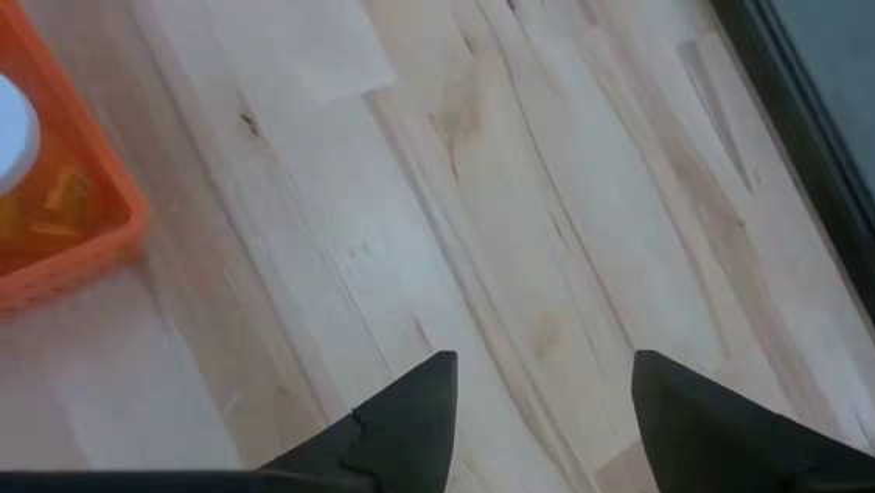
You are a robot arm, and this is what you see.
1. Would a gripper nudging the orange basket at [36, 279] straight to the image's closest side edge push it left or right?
Left
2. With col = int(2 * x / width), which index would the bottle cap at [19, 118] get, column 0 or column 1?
Column 0
